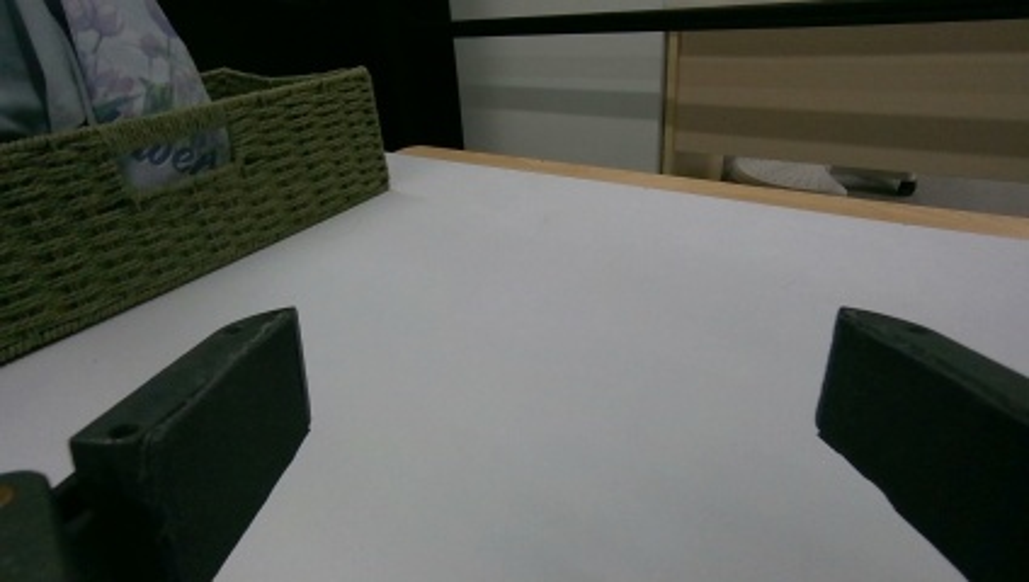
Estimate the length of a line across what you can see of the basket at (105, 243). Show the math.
Real span: about 11.3 cm
Edges: (140, 119), (207, 270)
Apparent span = sqrt((207 - 140)^2 + (270 - 119)^2) = 165 px
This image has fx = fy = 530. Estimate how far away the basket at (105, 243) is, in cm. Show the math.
Distance from the camera = focal length * real span / apparent span = 530 * 11.3 / 165 = 36.3 cm
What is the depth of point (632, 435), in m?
0.228
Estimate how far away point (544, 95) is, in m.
1.689
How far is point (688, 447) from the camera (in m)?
0.220
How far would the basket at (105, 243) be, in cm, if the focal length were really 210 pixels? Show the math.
Distance from the camera = focal length * real span / apparent span = 210 * 11.3 / 165 = 14.4 cm
